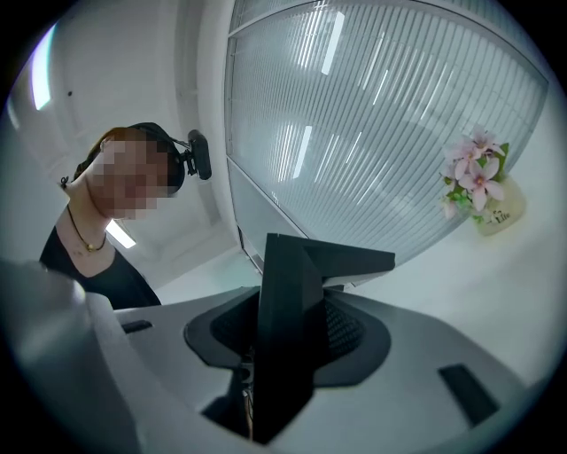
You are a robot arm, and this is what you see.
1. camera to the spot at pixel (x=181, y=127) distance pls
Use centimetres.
Looks like 136.3 cm.
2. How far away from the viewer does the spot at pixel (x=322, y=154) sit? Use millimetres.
503 mm or so.
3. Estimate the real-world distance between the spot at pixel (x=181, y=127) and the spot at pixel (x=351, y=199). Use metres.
They're about 2.329 m apart.
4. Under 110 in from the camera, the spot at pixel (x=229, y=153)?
Yes
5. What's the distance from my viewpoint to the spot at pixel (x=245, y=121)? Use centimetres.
80.6 cm, roughly.
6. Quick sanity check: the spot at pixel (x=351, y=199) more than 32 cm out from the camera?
Yes
